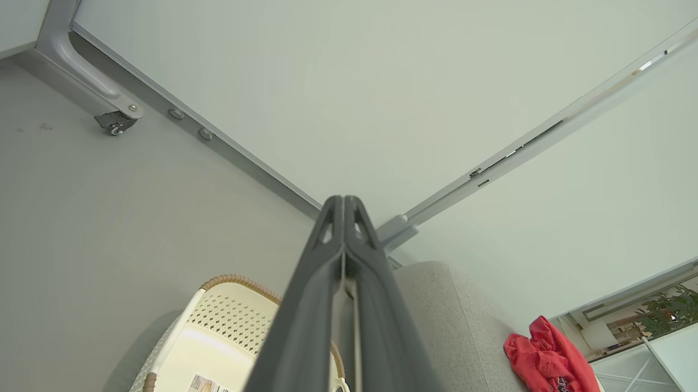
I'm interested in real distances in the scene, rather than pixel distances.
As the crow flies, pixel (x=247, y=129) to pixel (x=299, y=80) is 18 centimetres.
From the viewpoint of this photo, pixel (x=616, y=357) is 305 centimetres away.
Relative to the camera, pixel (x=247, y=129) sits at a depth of 73 centimetres.
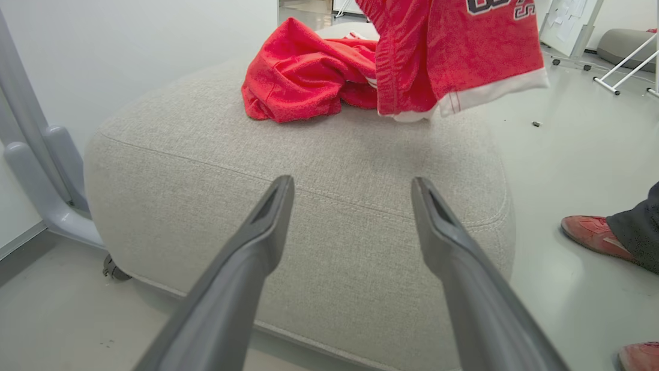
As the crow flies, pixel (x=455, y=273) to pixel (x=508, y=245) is 26 centimetres.
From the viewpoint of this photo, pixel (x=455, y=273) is 7 centimetres away.
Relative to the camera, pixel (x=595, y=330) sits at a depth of 51 centimetres.
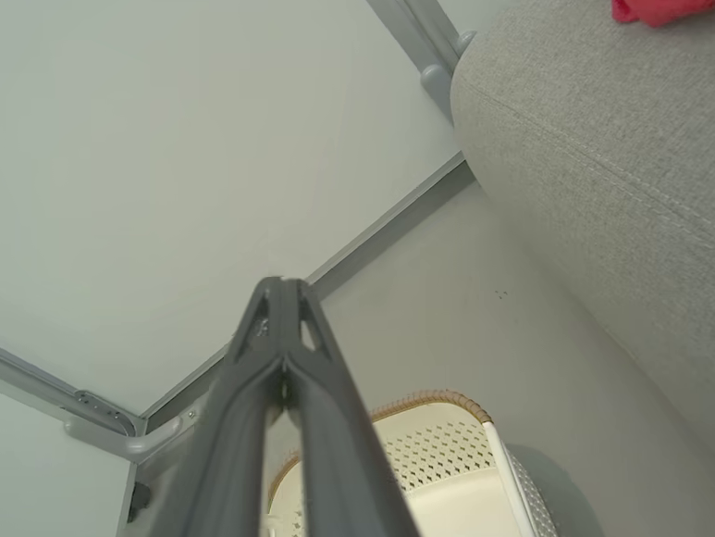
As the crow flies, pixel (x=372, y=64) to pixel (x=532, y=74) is 40 centimetres.
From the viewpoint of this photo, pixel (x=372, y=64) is 70 centimetres away.
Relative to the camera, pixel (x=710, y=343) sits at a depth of 24 centimetres.
